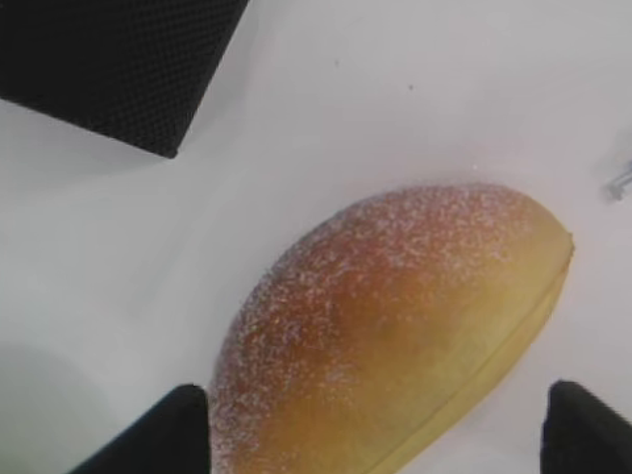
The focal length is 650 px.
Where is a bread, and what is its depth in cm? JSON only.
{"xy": [390, 346], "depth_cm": 14.3}
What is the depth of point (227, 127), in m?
0.21
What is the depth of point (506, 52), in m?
0.20
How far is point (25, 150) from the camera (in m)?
0.22
